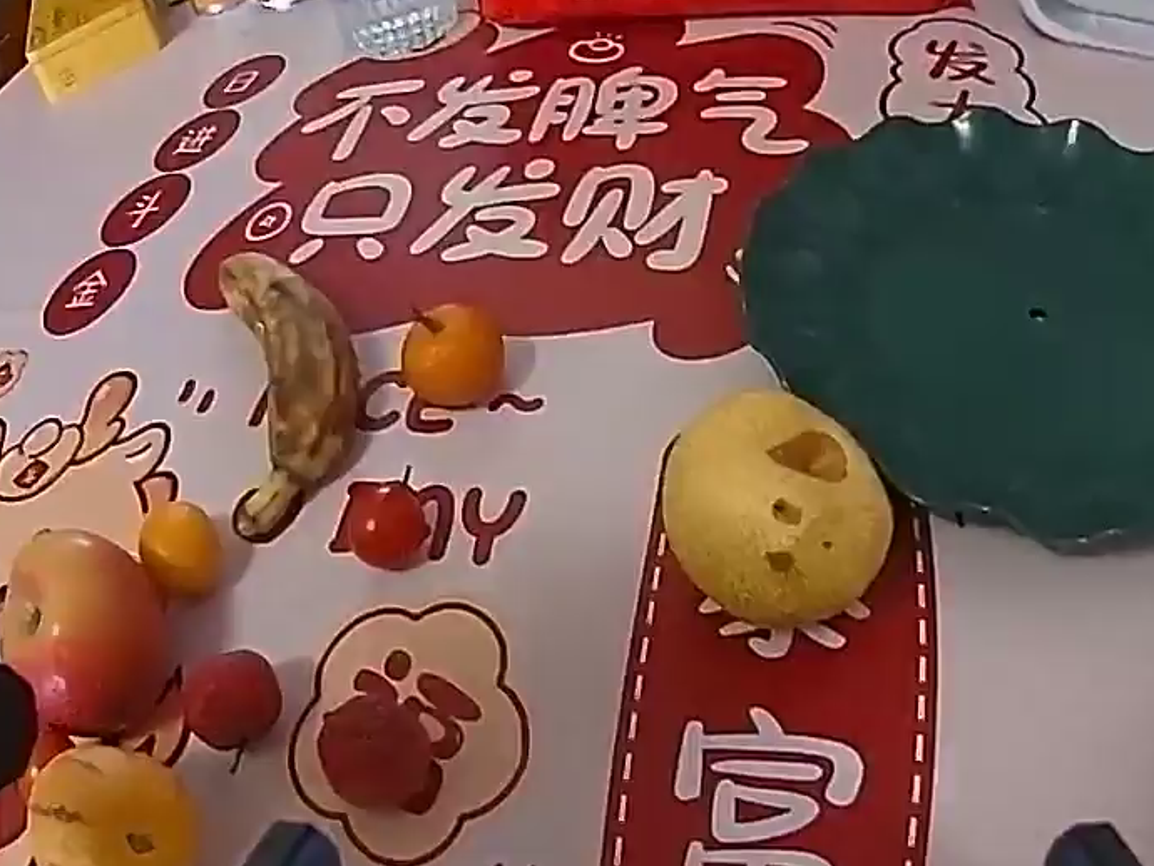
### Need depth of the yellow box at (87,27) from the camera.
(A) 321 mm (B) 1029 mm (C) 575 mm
C

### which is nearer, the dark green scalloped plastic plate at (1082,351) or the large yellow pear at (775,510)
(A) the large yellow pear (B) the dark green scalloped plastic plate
A

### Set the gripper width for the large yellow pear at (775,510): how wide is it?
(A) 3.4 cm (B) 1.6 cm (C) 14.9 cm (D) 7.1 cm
D

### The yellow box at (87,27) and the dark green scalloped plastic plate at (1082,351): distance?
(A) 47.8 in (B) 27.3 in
B

